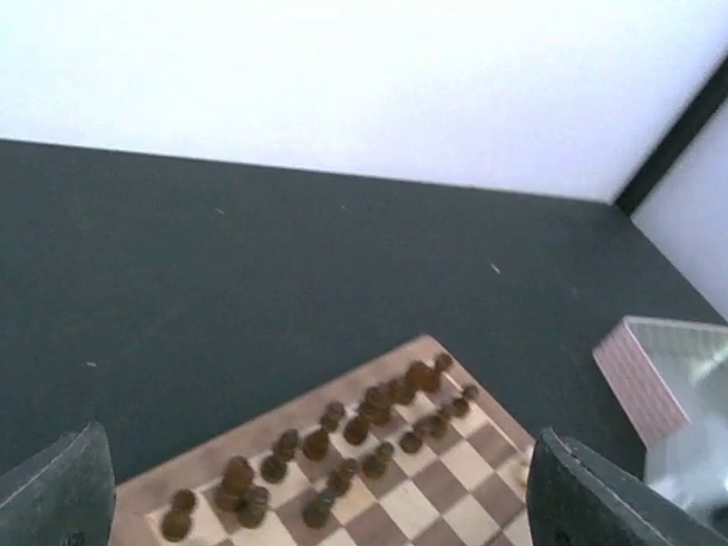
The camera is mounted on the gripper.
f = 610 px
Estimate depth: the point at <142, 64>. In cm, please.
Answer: Approximately 56.1 centimetres.
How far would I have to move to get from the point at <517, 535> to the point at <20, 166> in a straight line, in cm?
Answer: Approximately 49.7 centimetres.
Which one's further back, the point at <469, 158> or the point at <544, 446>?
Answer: The point at <469, 158>.
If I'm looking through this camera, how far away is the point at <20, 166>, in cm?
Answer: Approximately 51.6 centimetres.
